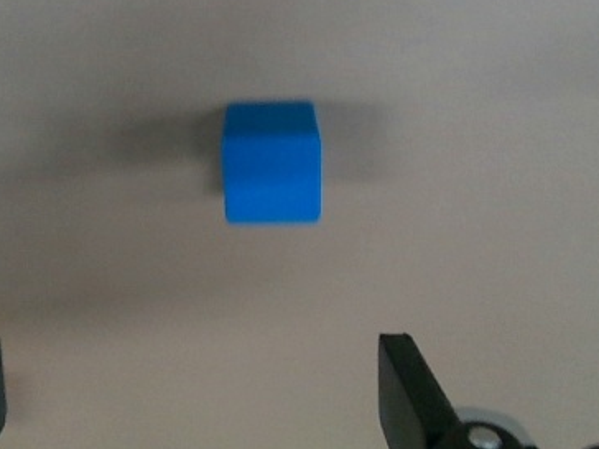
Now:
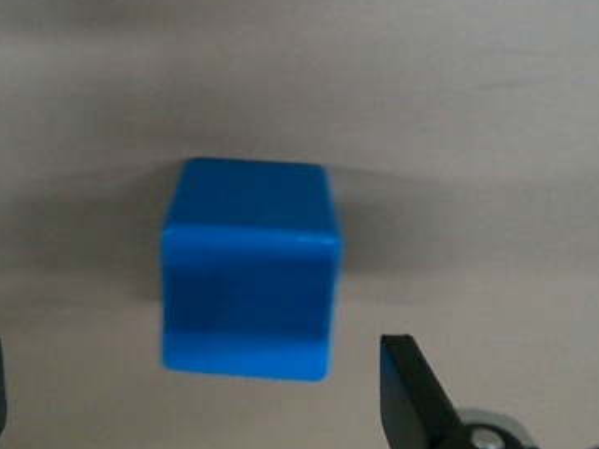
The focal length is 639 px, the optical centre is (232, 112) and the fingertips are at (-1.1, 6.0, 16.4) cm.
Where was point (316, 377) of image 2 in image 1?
[312, 211]
